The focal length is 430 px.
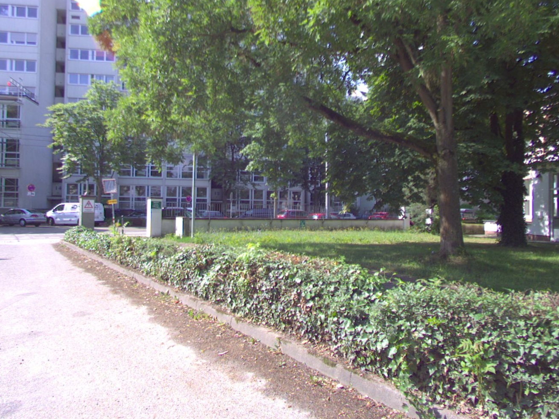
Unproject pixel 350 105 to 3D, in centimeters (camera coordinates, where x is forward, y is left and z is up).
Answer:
(1107, -181, 261)

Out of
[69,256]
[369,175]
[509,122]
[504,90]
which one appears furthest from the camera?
[509,122]

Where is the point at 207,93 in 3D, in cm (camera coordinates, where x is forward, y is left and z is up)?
(641, 110, 171)

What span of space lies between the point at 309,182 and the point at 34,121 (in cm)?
3190

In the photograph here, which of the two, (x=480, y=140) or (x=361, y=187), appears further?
(x=361, y=187)

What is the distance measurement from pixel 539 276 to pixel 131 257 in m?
8.08

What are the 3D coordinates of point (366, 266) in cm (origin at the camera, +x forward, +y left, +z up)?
(936, -186, -119)

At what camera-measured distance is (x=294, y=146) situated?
609 inches

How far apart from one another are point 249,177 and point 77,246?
42.2 metres

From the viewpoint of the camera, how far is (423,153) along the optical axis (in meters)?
13.4

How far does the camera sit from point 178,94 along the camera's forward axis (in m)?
6.59

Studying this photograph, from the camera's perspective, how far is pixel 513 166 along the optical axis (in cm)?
1377

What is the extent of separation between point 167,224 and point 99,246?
23.5 ft

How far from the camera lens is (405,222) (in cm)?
2972

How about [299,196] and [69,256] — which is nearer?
[69,256]

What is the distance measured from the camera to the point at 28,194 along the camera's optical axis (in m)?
39.9

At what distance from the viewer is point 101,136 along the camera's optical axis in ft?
128

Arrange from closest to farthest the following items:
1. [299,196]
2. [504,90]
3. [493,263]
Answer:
[493,263] → [504,90] → [299,196]

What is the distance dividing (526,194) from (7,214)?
114ft

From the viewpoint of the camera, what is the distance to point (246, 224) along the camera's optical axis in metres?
22.0

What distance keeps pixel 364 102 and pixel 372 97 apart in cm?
30

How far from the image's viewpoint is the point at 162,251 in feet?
26.6

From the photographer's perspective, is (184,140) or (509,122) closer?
(184,140)
